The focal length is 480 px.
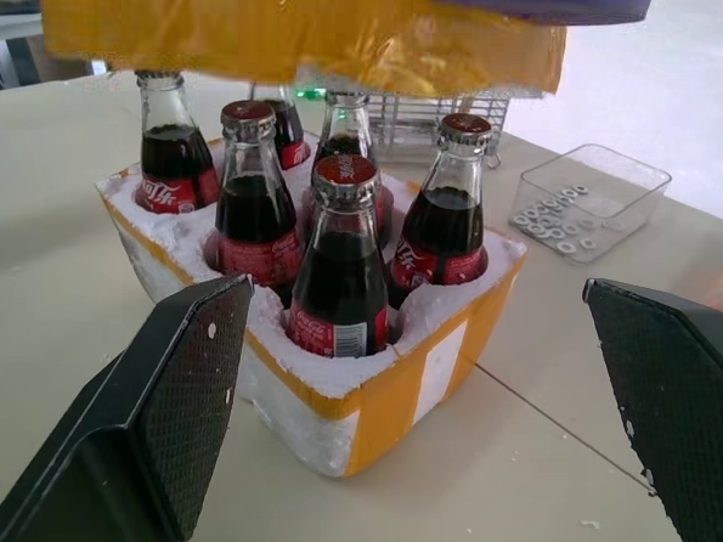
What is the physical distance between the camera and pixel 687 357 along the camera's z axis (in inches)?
2.80

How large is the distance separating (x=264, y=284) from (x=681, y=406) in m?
0.234

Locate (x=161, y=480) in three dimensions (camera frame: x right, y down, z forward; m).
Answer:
(-0.026, 0.027, 0.061)

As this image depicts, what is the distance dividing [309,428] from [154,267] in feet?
0.511

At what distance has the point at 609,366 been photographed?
0.308ft

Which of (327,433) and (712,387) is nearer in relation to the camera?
(712,387)

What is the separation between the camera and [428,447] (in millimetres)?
313

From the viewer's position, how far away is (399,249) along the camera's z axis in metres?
0.292

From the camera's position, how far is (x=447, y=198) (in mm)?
260

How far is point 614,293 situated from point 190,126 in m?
0.293

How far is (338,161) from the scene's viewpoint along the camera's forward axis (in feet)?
0.683

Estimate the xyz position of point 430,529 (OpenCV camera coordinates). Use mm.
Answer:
(39, 147, 274)

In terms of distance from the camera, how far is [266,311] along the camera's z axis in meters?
0.252

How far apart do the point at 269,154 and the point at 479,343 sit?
18.3 cm

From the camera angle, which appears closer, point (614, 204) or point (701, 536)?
point (701, 536)

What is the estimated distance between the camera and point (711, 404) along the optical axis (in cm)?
6.6

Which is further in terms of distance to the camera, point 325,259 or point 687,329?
point 325,259
